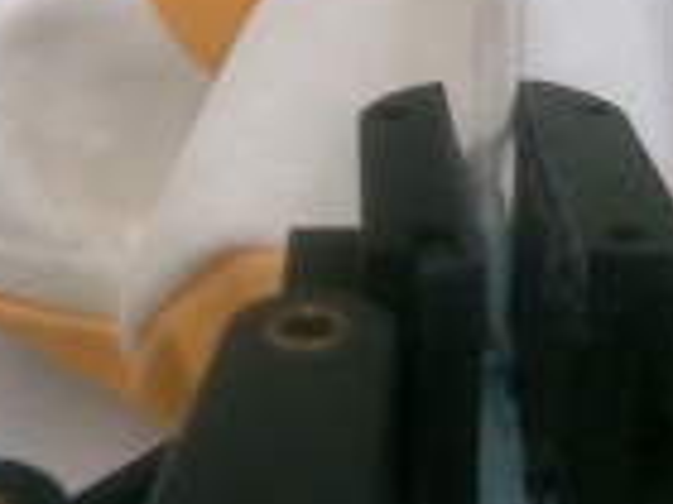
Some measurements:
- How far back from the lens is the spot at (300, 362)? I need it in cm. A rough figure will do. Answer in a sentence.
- The depth of the spot at (300, 362) is 8 cm.
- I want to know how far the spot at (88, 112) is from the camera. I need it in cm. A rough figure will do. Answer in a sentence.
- From where the picture was taken, the spot at (88, 112) is about 17 cm away.
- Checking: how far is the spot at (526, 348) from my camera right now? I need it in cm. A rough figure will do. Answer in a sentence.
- From the viewpoint of this photo, the spot at (526, 348) is 10 cm away.
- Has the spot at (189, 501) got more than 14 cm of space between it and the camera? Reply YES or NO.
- NO
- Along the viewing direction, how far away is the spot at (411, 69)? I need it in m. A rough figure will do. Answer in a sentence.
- The estimated depth of the spot at (411, 69) from the camera is 0.14 m.
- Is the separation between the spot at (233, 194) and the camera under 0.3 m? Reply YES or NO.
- YES
